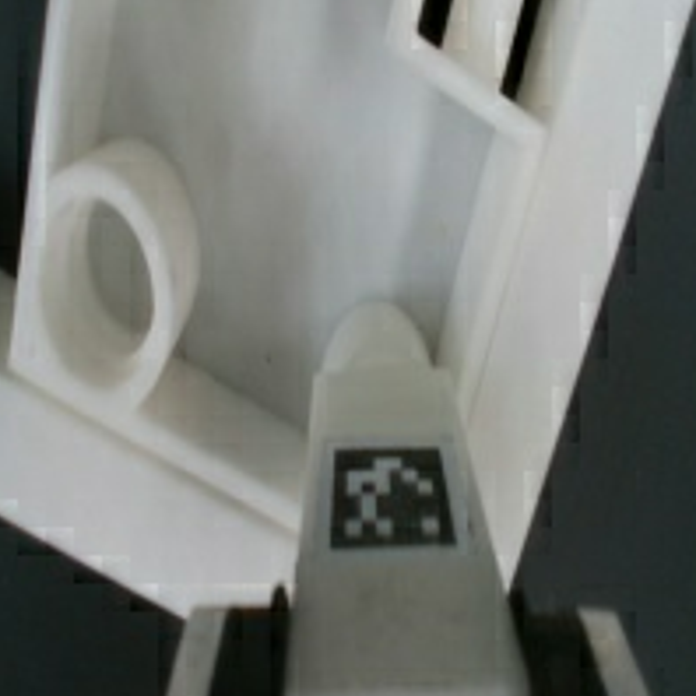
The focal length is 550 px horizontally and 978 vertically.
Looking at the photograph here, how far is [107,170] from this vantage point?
12.4cm

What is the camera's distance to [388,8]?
0.141m

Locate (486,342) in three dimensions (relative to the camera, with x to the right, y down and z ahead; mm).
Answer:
(33, -1, 130)

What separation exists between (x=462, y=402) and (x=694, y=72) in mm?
82

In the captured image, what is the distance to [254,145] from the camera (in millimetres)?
147

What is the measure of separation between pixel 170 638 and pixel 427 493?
0.122 metres

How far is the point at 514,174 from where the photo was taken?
0.124 m

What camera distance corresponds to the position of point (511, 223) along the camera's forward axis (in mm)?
125

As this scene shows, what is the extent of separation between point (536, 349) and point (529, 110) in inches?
1.30

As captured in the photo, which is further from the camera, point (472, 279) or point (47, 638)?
point (47, 638)

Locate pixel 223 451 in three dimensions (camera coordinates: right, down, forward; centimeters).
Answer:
(-3.1, 1.5, 14.0)

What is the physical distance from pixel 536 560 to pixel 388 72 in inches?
3.79

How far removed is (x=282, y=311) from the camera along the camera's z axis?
155mm

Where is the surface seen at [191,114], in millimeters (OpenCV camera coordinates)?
(-40, -34, 145)

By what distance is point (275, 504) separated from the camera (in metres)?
0.138

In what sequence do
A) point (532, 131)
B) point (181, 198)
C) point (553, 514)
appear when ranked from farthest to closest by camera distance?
point (553, 514)
point (181, 198)
point (532, 131)

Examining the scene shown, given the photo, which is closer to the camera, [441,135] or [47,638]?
[441,135]

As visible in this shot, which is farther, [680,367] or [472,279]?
[680,367]

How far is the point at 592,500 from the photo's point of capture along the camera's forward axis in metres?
0.169

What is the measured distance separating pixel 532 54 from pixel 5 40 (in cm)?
13.3

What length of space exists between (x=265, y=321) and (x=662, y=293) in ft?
0.371

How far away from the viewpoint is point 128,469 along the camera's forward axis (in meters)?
0.136

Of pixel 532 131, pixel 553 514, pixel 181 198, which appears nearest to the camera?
pixel 532 131
